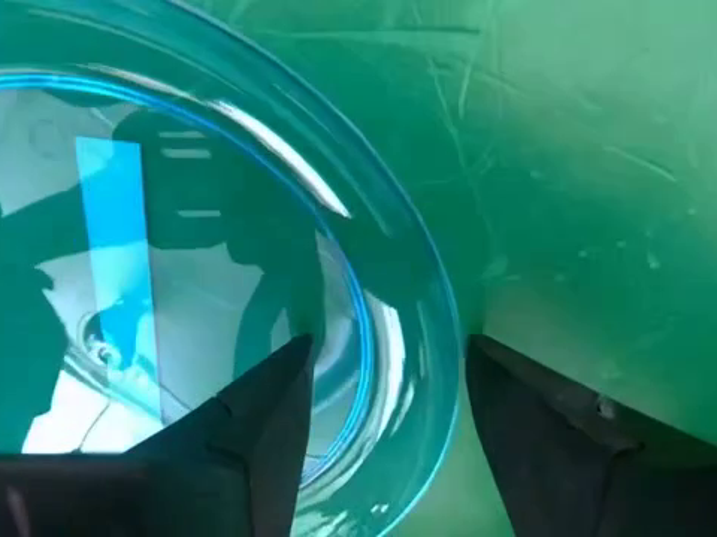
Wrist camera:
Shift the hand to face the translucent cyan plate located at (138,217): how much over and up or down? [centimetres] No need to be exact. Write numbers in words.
Left five centimetres / up three centimetres.

